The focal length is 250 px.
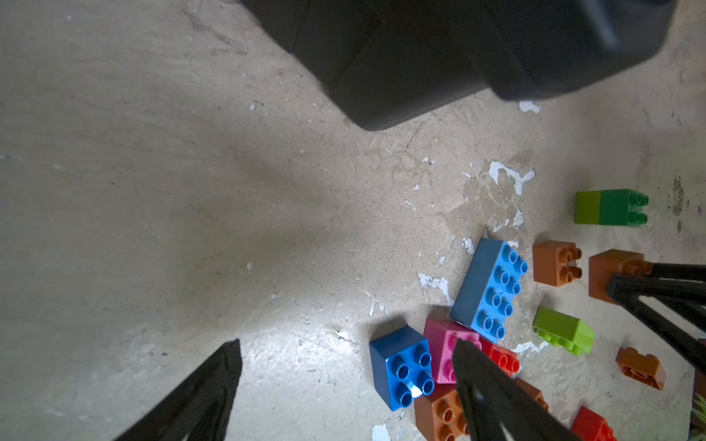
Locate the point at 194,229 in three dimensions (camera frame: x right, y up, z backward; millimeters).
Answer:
(-73, -6, -116)

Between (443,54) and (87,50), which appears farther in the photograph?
(87,50)

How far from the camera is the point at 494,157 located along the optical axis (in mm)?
202

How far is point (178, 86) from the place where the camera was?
0.11 metres

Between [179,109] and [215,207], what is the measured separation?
0.144 ft

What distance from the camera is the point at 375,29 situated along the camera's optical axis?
0.275ft

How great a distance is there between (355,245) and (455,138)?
0.11 metres

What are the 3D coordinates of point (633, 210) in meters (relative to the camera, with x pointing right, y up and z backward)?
(0.256, 0.005, -0.224)

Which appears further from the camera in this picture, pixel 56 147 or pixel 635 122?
pixel 635 122

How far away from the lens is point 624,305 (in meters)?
0.18

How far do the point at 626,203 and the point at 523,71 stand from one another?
0.27 metres

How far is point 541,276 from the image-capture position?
0.22 metres

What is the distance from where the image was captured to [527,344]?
227mm

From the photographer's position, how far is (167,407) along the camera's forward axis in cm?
6.5

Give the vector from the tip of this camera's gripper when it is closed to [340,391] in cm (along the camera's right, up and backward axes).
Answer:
(-0.6, -4.9, -5.5)

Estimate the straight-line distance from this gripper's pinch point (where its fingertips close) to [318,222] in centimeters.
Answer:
6.9

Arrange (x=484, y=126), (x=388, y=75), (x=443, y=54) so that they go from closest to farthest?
(x=443, y=54)
(x=388, y=75)
(x=484, y=126)

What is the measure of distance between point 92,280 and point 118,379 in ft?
0.14

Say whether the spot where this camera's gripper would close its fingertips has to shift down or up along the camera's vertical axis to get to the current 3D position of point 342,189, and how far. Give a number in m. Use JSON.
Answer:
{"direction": "up", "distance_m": 0.066}

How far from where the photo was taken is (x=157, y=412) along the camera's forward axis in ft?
0.21

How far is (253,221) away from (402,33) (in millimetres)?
100

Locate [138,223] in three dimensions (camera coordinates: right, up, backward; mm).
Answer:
(-92, -3, -108)

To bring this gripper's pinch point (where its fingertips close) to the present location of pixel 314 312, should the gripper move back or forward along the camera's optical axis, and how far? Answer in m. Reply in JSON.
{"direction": "forward", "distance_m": 0.046}

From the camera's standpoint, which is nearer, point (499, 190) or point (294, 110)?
point (294, 110)

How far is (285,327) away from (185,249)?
0.06m

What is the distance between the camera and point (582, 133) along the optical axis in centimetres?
25.9

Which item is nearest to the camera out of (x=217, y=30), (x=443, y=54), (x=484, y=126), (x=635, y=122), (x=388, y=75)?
(x=443, y=54)
